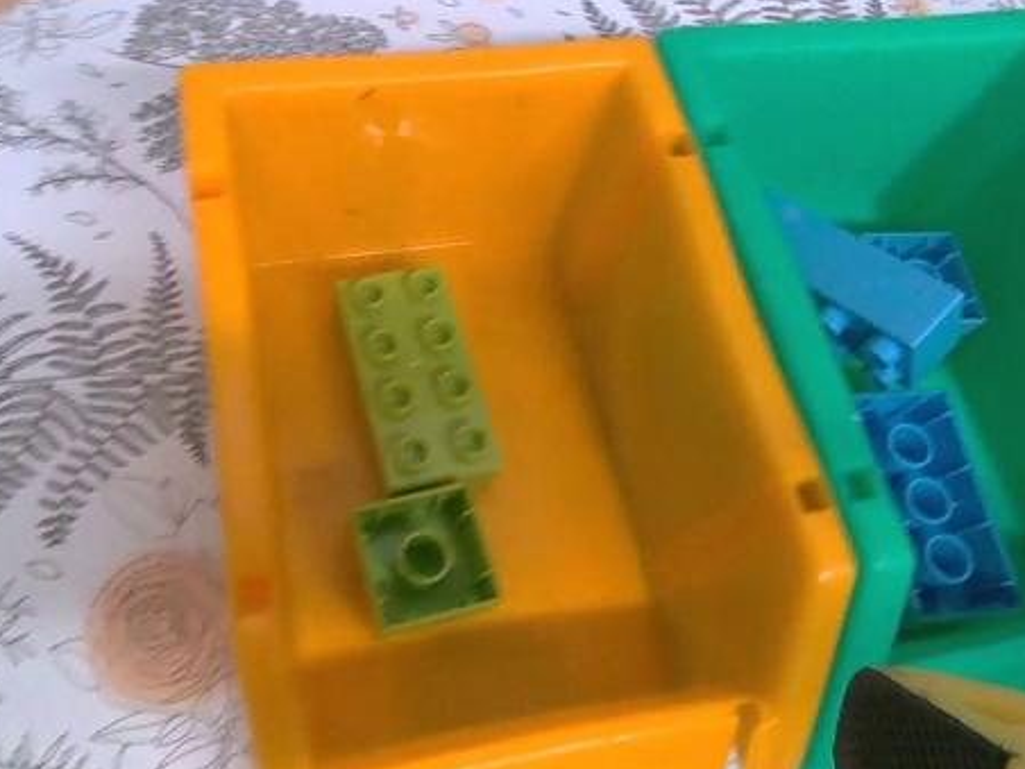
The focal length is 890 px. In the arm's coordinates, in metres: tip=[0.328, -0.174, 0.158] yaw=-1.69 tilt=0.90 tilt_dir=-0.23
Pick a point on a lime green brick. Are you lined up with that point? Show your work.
Lime green brick: at (425, 407)
Going straight down, the gripper lands at: (344, 759)
Offset right in the picture ≈ 0.022 m
Offset up in the picture ≈ 0.089 m
Picture right, in the arm's axes = (cos(yaw), sin(yaw)) = (cos(-1.69), sin(-1.69)) = (-0.119, -0.993)
Picture up, in the arm's axes = (-sin(yaw), cos(yaw)) = (0.993, -0.119)
Move = offset right × picture right + offset up × picture up = 0.022 × (-0.119, -0.993) + 0.089 × (0.993, -0.119) = (0.086, -0.032) m
New position = tip + move = (0.328, -0.174) + (0.086, -0.032) = (0.414, -0.206) m
Length of the move = √(0.086² + (-0.032)²) = 0.092 m
Lined up (within 0.02 m)? 0.092 ≥ 0.02, so no
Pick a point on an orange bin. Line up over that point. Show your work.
Orange bin: at (642, 672)
Going straight down, the gripper lands at: (344, 759)
Offset right in the picture ≈ 0.082 m
Offset up in the picture ≈ 0.023 m
Picture right, in the arm's axes = (cos(yaw), sin(yaw)) = (cos(-1.69), sin(-1.69)) = (-0.119, -0.993)
Picture up, in the arm's axes = (-sin(yaw), cos(yaw)) = (0.993, -0.119)
Move = offset right × picture right + offset up × picture up = 0.082 × (-0.119, -0.993) + 0.023 × (0.993, -0.119) = (0.013, -0.084) m
New position = tip + move = (0.328, -0.174) + (0.013, -0.084) = (0.341, -0.258) m
Length of the move = √(0.013² + (-0.084)²) = 0.085 m
Lined up before the move (within 0.02 m)? 0.085 ≥ 0.02, so no
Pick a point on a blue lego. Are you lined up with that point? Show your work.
Blue lego: at (964, 577)
Going straight down, the gripper lands at: (344, 759)
Offset right in the picture ≈ 0.164 m
Offset up in the picture ≈ 0.043 m
Picture right, in the arm's axes = (cos(yaw), sin(yaw)) = (cos(-1.69), sin(-1.69)) = (-0.119, -0.993)
Picture up, in the arm's axes = (-sin(yaw), cos(yaw)) = (0.993, -0.119)
Move = offset right × picture right + offset up × picture up = 0.164 × (-0.119, -0.993) + 0.043 × (0.993, -0.119) = (0.023, -0.168) m
New position = tip + move = (0.328, -0.174) + (0.023, -0.168) = (0.351, -0.342) m
Length of the move = √(0.023² + (-0.168)²) = 0.170 m
Lined up (within 0.02 m)? 0.170 ≥ 0.02, so no
